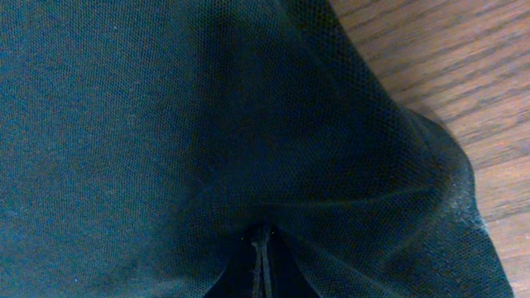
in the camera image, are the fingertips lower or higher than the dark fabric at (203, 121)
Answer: lower
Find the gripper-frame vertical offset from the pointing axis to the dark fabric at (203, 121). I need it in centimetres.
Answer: 4.2 cm up
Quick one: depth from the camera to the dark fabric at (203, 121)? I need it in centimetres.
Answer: roughly 8.9 cm
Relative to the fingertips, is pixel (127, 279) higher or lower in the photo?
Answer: lower
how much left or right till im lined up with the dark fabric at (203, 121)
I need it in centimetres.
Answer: 2.0 cm to the left
